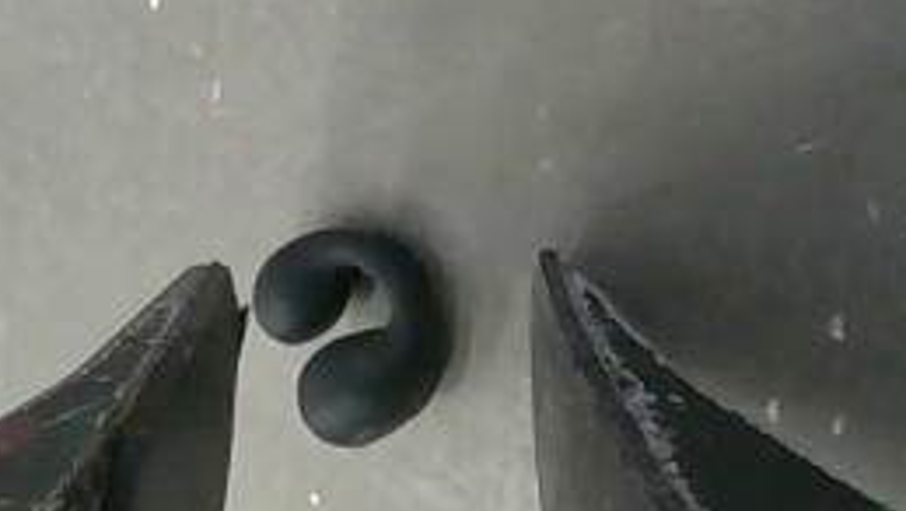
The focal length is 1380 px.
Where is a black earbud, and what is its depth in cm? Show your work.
Location: (369, 379)
Endpoints: (312, 231), (407, 422)
Span in pixels = √((407 - 312)² + (422 - 231)²) = 213 px
True span ≈ 2.6 cm
Depth = focal length × true span / span in pixels = 1380 × 2.6 / 213 = 16.8 cm
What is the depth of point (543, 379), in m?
0.135
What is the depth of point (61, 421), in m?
0.098
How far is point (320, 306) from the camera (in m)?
0.170
